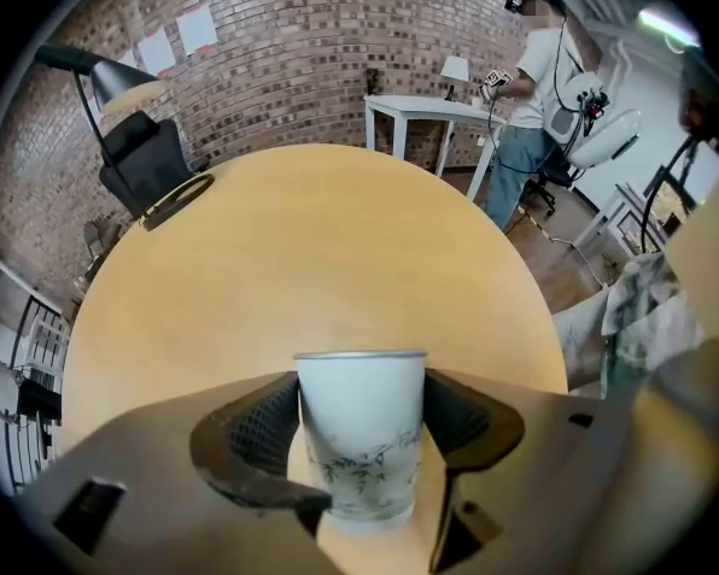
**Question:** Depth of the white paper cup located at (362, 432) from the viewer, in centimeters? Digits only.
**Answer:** 6.1

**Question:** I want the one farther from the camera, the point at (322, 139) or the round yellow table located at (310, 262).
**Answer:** point at (322, 139)

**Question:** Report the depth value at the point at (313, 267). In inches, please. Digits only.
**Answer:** 7.1

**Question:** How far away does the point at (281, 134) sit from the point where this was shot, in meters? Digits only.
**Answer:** 1.000

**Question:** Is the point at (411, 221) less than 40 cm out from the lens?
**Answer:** Yes.

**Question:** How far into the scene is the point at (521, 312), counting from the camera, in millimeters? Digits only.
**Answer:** 142

